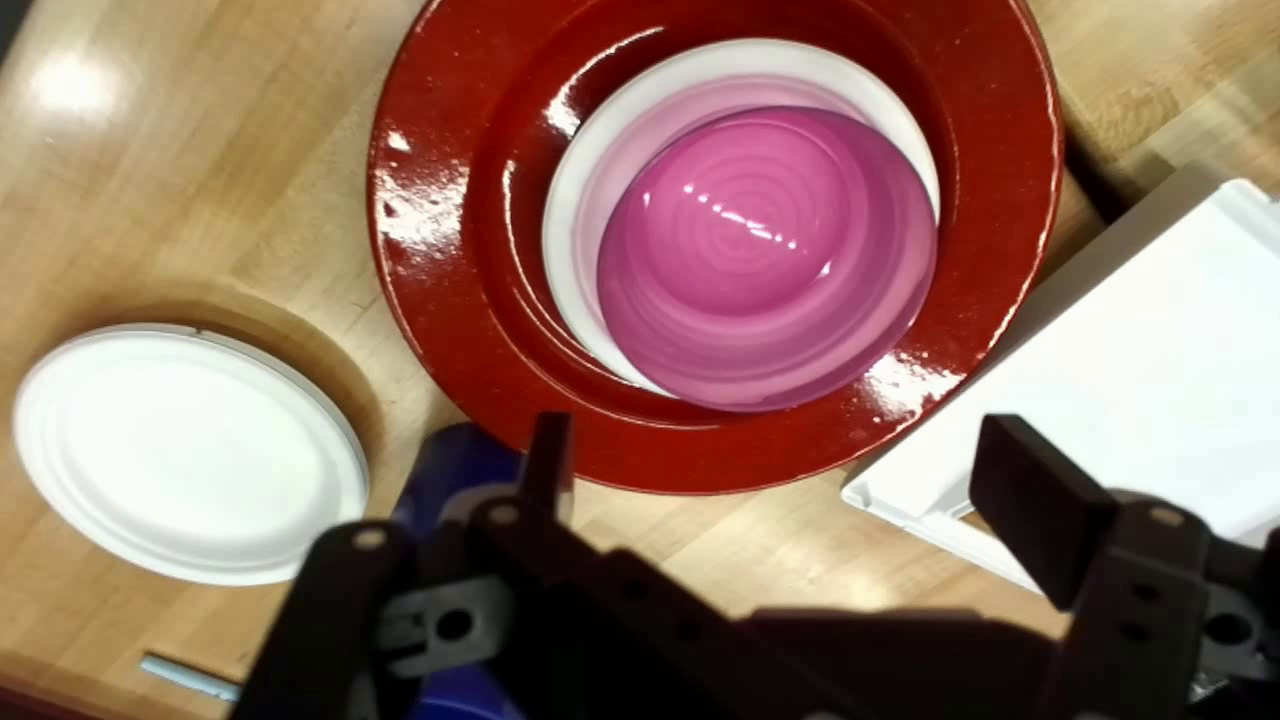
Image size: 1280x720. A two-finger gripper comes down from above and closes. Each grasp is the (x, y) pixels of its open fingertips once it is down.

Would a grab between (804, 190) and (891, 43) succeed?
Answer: Yes

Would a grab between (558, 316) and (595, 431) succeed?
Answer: No

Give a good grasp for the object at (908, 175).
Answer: [[591, 314], [669, 288]]

